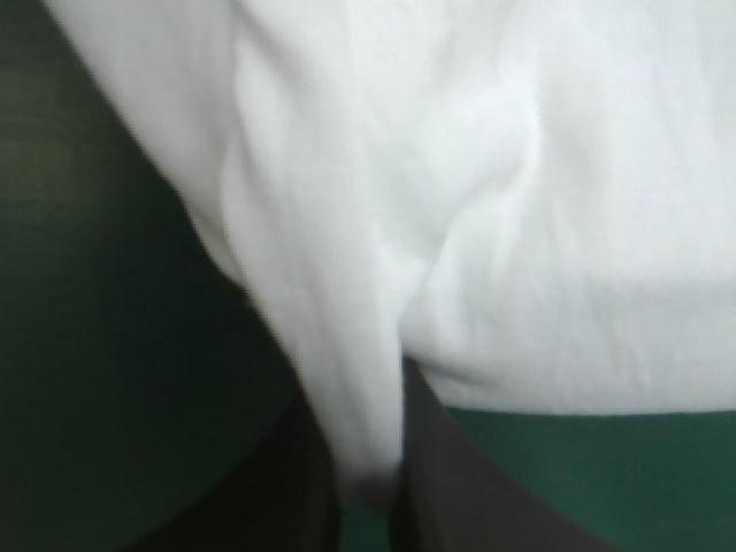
depth at the surface at <85, 115>	0.093 metres.
the surface at <21, 169> z distance from camera	0.094 metres.
Euclidean the surface at <21, 169>–the surface at <78, 480>	0.065 metres.
d(the surface at <143, 200>, the surface at <85, 115>)	0.016 metres.
estimated depth of the surface at <60, 251>	0.100 metres.
camera-to-surface at <94, 91> distance	0.092 metres.
